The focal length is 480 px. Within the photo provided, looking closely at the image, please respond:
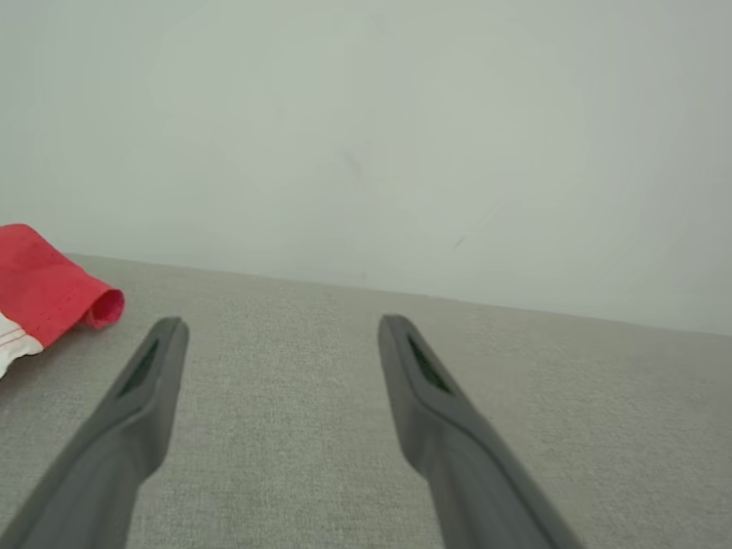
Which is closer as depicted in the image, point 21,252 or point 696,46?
point 21,252

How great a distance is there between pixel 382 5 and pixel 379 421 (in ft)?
1.54

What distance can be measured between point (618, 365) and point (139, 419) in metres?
0.44

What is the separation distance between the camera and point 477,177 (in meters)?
0.67

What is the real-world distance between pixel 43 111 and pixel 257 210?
28.4cm

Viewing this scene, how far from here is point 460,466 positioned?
7.3cm

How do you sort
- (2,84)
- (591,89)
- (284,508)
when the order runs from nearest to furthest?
(284,508)
(2,84)
(591,89)

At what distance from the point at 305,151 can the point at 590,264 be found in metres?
0.46

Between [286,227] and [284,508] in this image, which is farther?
[286,227]

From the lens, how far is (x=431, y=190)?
25.97 inches

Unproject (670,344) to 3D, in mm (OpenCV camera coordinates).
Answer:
(288, 67, 524)

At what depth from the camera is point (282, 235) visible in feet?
2.09

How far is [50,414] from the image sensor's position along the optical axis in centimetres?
22.5

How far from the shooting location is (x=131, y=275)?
0.38 m

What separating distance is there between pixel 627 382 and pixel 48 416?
1.332ft

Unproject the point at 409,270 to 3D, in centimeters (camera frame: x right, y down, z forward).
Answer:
(5.8, -0.5, 70.9)

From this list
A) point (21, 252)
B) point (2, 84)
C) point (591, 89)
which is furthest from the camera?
point (591, 89)

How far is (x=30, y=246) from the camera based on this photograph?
10.34 inches

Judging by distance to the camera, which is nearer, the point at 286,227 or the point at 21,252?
the point at 21,252

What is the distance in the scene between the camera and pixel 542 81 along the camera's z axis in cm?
63.1

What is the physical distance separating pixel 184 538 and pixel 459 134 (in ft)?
1.84

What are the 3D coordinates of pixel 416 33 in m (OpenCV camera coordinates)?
(0.057, -0.279, 0.568)

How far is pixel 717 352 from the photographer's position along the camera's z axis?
0.54m
